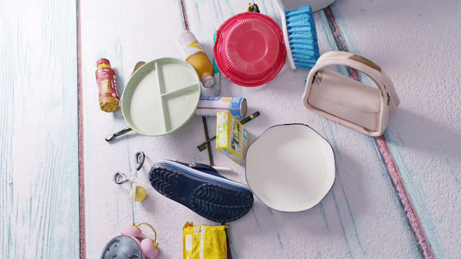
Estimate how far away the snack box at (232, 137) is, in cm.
77.2
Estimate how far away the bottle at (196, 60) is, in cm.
92.8
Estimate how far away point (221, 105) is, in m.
0.83
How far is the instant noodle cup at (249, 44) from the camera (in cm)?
83.3
